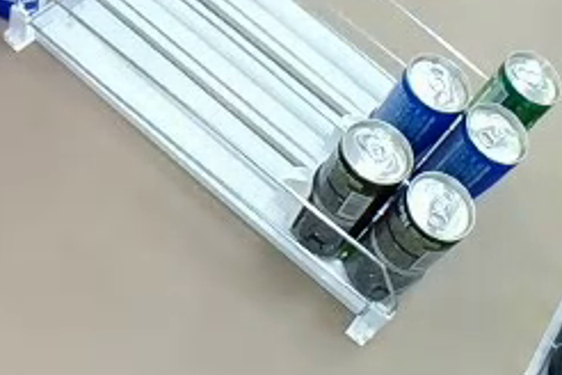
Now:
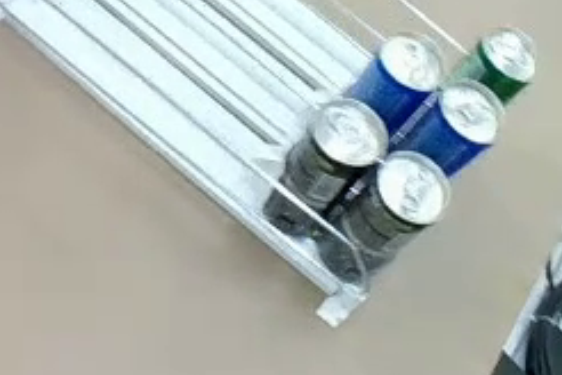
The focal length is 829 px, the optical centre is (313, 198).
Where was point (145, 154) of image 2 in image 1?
[175, 174]
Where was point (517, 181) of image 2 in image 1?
[539, 203]
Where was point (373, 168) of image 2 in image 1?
[400, 187]
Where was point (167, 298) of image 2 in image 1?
[197, 315]
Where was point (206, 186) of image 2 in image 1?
[235, 206]
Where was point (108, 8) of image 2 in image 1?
[139, 32]
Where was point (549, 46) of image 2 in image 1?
out of view
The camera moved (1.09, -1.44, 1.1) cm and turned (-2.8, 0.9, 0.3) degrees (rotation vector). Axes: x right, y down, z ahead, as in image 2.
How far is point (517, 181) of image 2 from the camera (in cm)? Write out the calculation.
Same point in image 1: (539, 203)
Lens distortion: too large to triangulate
Depth ≈ 74.2 cm
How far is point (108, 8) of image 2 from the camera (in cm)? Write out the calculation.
Same point in image 1: (139, 32)
Lens distortion: too large to triangulate
Depth ≈ 65.7 cm
